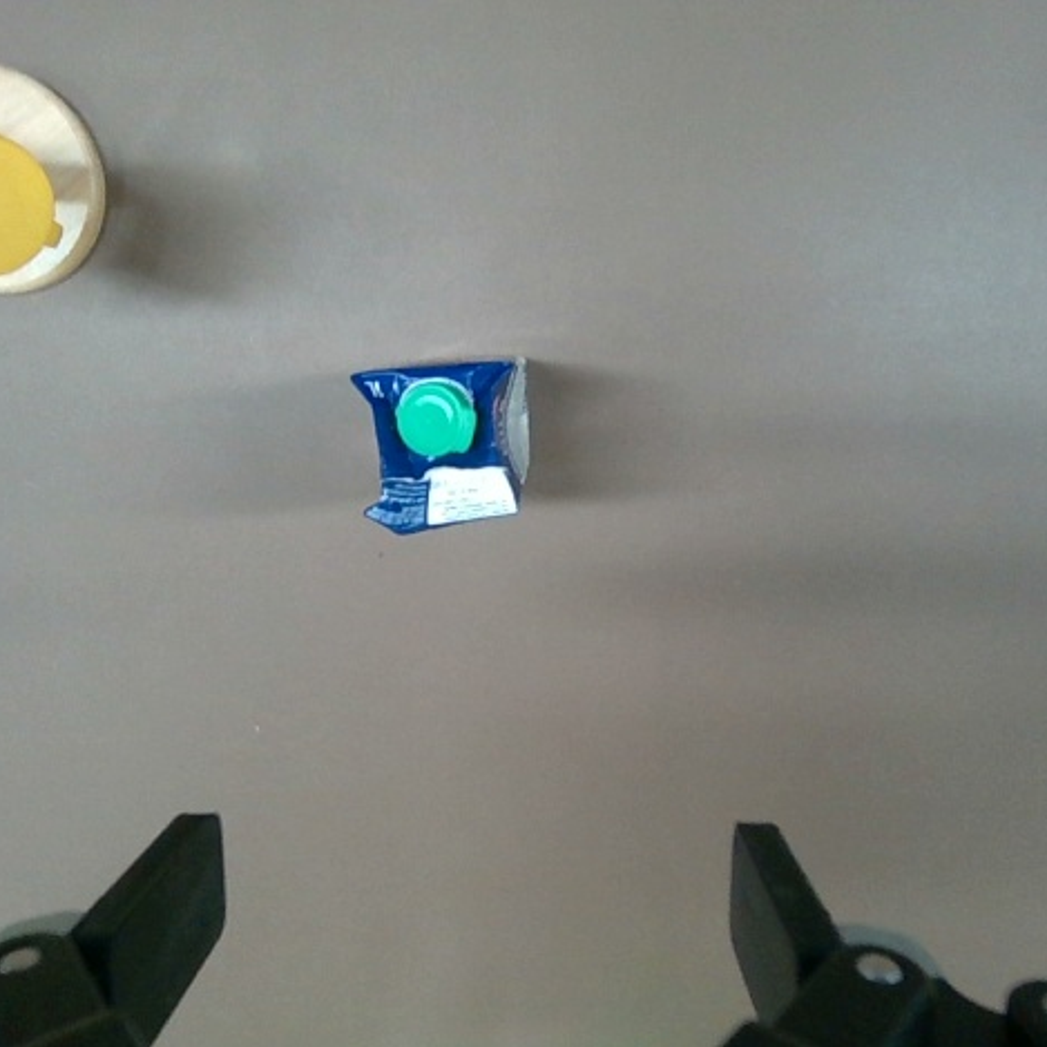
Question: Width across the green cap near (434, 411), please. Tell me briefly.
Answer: To grasp the green cap near (434, 411), the gripper must open about 33 mm.

